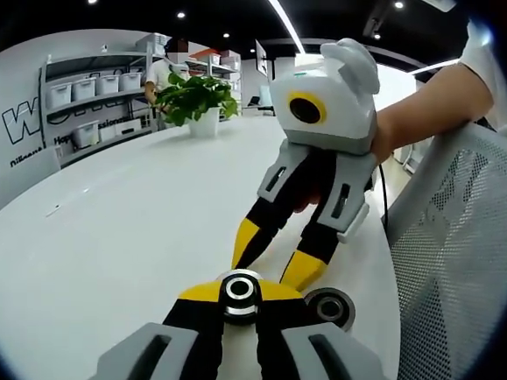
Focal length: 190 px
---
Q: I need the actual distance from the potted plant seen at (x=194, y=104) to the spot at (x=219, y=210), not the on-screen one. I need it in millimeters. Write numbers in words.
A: Five hundred ninety-two millimetres.
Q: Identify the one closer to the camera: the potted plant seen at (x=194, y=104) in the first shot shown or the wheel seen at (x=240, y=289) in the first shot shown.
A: The wheel.
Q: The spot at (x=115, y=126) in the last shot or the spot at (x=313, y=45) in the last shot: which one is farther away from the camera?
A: The spot at (x=313, y=45) in the last shot.
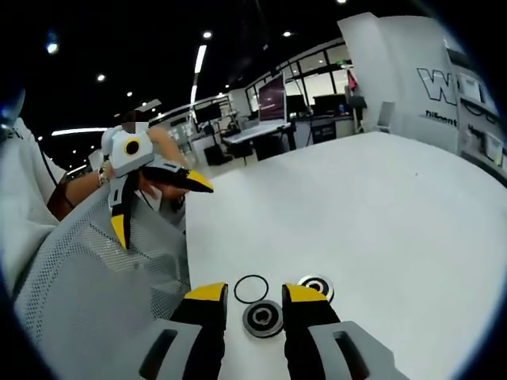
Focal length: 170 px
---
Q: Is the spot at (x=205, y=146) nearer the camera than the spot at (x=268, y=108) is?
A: No.
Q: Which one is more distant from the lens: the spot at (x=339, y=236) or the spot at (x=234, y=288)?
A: The spot at (x=339, y=236).
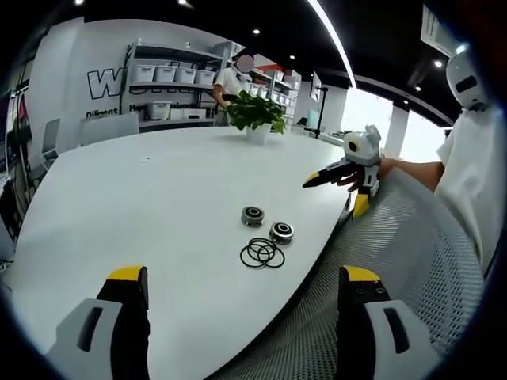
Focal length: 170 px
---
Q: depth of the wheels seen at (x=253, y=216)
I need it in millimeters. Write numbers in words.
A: Three hundred millimetres.
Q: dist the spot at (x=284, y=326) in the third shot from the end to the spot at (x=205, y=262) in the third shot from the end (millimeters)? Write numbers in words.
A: One hundred twenty-one millimetres.
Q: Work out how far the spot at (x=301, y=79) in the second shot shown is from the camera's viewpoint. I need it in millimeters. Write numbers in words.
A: Two thousand eight hundred fifty-five millimetres.
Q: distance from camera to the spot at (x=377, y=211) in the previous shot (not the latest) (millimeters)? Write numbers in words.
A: Two hundred thirty-seven millimetres.
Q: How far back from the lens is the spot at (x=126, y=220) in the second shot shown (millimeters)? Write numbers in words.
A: One hundred seventy-nine millimetres.
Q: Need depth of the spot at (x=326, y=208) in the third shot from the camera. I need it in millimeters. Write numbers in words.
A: Four hundred five millimetres.
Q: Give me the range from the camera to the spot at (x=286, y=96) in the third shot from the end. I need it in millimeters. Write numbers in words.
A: One hundred fifteen millimetres.
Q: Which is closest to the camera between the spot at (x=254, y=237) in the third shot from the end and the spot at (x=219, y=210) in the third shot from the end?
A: The spot at (x=254, y=237) in the third shot from the end.
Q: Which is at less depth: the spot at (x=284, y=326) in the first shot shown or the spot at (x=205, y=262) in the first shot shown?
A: The spot at (x=284, y=326) in the first shot shown.
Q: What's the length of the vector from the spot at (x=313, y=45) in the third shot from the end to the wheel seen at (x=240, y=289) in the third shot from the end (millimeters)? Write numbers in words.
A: Five thousand eight hundred fifty-one millimetres.
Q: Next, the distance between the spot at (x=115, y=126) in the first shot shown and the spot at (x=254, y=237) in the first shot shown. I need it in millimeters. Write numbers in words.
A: Two thousand five hundred forty-six millimetres.
